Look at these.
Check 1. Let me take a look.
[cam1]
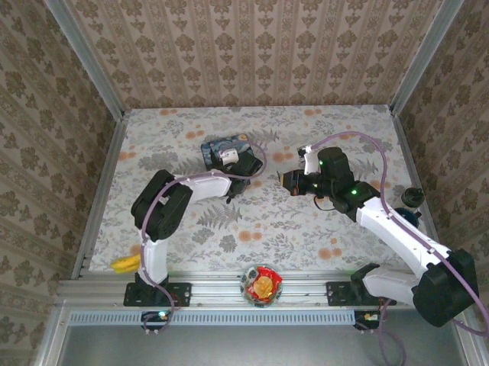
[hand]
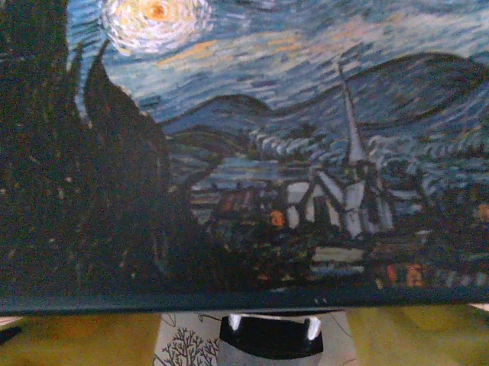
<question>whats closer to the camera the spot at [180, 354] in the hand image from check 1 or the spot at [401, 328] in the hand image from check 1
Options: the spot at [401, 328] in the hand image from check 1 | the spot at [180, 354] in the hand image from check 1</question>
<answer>the spot at [401, 328] in the hand image from check 1</answer>
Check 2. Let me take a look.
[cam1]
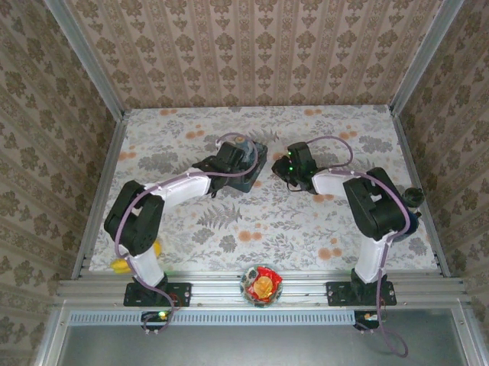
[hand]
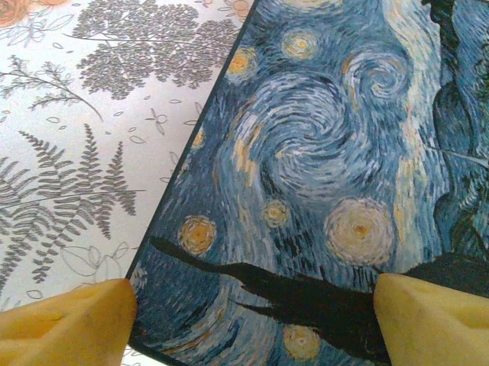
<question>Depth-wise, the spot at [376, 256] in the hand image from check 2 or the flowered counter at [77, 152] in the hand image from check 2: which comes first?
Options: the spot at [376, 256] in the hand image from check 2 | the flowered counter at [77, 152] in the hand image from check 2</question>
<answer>the spot at [376, 256] in the hand image from check 2</answer>
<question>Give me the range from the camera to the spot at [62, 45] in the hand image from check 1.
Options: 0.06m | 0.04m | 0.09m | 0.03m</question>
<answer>0.06m</answer>
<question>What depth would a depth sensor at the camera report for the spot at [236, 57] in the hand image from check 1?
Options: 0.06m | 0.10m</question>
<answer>0.06m</answer>
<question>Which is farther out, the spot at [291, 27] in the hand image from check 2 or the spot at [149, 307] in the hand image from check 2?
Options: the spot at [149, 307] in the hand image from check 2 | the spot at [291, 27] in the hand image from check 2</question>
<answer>the spot at [291, 27] in the hand image from check 2</answer>
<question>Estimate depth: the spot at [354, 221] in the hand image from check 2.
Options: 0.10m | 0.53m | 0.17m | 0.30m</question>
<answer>0.10m</answer>
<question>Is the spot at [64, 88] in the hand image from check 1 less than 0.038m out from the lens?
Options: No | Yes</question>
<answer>No</answer>
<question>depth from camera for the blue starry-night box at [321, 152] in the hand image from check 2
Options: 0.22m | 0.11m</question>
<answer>0.11m</answer>
